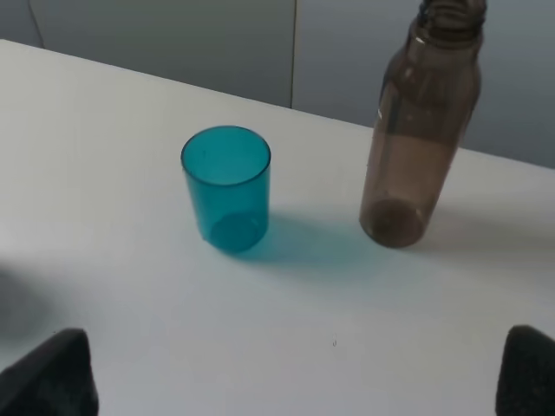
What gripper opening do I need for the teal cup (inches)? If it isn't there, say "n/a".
2.5 inches
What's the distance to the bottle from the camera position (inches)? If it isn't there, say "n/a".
14.0 inches
